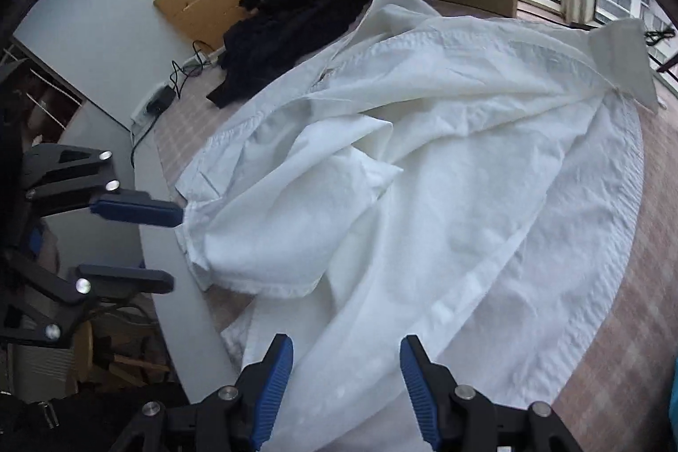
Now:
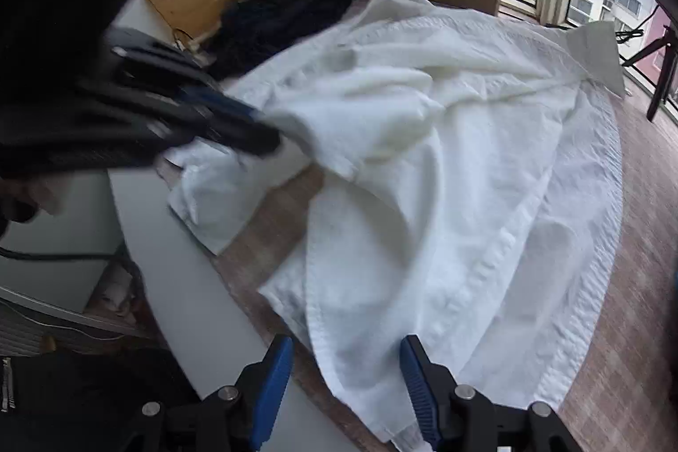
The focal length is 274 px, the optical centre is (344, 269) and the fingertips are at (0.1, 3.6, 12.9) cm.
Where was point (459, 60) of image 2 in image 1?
[433, 90]
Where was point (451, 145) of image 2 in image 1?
[410, 197]
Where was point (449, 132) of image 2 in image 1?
[410, 180]
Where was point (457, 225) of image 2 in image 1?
[393, 293]
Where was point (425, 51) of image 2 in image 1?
[391, 85]
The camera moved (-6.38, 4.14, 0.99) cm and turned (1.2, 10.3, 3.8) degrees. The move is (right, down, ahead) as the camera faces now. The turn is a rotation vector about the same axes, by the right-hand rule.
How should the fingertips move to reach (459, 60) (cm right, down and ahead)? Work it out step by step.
In image 1: (433, 90)
Lens distortion: too large to triangulate
Depth by eye ~ 15.4 cm
Right of the camera ~ 9.0 cm
Down from the camera ~ -16.5 cm
Offset = (right, down, depth) - fingertips = (9.0, -16.5, 15.4) - (0.1, 3.6, 12.9) = (8.9, -20.1, 2.5) cm
Between the fingers? no
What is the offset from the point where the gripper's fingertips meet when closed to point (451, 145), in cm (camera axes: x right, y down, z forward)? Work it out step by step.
In image 1: (410, 197)
Lens distortion: too large to triangulate
Depth by eye ~ 15.4 cm
Right of the camera ~ 6.9 cm
Down from the camera ~ -8.0 cm
Offset = (right, down, depth) - fingertips = (6.9, -8.0, 15.4) - (0.1, 3.6, 12.9) = (6.8, -11.6, 2.5) cm
Between the fingers? no
